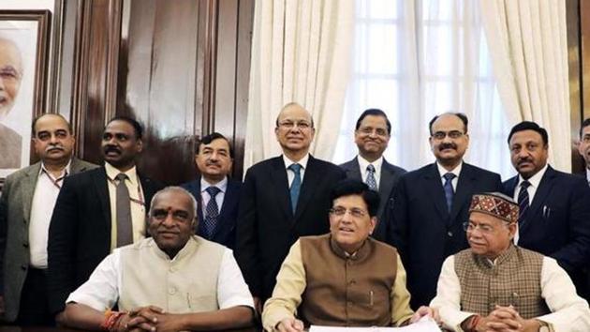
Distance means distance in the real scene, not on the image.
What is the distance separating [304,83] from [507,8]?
1.52m

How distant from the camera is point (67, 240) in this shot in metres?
3.20

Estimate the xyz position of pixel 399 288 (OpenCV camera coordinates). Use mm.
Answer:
(471, 551, 2867)

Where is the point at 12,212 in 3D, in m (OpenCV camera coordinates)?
(-1.58, 0.26, 3.55)

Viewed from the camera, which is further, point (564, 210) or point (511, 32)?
point (511, 32)

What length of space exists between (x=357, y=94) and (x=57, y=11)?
2.19m

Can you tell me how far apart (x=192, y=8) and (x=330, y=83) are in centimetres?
113

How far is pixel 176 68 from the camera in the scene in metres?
4.51

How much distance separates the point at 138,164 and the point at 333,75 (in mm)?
1500

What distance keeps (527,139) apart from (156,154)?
8.06 feet

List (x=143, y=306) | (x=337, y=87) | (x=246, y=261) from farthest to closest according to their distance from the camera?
(x=337, y=87), (x=246, y=261), (x=143, y=306)

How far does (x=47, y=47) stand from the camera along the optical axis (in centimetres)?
443

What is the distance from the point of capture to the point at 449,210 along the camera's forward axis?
338cm

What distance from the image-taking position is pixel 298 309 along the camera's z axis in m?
2.84

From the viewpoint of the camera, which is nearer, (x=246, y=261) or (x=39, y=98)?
(x=246, y=261)

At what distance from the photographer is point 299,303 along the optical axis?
2.78 meters

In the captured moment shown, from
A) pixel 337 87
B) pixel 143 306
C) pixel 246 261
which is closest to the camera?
pixel 143 306

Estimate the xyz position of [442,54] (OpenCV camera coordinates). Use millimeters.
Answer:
(1062, -799, 4578)

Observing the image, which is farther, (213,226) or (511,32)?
(511,32)

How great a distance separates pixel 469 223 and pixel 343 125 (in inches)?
72.0

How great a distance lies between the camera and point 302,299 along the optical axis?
285 centimetres

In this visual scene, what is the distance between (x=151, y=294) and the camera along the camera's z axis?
2.70m

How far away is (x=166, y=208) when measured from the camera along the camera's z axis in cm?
275
